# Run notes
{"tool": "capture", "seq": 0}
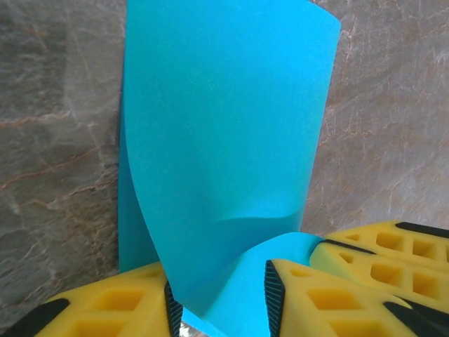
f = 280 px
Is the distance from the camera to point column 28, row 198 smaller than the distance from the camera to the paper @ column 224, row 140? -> Yes
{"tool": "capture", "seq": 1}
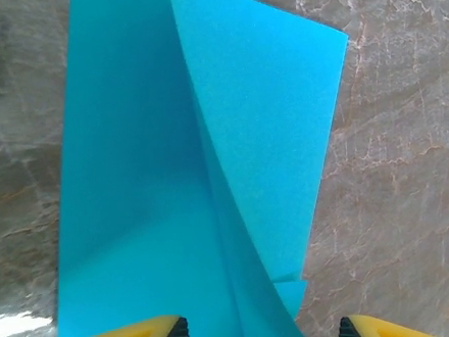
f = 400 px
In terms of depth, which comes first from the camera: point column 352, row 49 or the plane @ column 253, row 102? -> The plane @ column 253, row 102
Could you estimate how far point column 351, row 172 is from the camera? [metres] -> 0.169 metres
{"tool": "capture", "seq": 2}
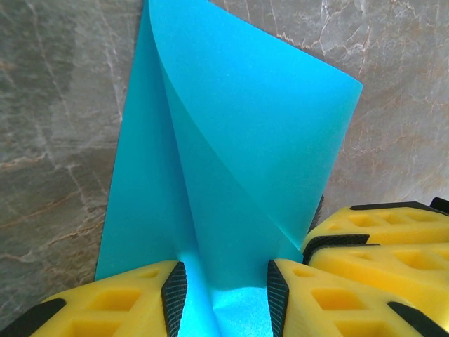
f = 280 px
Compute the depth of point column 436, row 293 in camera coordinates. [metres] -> 0.067 metres
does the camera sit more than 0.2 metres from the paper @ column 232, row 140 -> No
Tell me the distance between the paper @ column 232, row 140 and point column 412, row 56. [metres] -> 0.128 metres
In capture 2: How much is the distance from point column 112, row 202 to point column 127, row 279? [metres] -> 0.021 metres
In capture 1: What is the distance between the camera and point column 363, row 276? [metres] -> 0.191 metres
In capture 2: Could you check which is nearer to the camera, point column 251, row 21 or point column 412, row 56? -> Point column 251, row 21
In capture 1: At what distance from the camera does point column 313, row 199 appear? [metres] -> 0.158 metres
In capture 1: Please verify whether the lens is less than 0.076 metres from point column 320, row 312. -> No
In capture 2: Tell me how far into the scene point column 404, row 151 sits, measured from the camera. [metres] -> 0.183 metres
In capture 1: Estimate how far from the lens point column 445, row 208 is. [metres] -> 0.223 metres
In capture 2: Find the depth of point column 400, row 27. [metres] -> 0.132 metres
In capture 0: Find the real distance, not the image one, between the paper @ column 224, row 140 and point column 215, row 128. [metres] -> 0.006 metres
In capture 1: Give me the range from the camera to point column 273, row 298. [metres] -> 0.151 metres
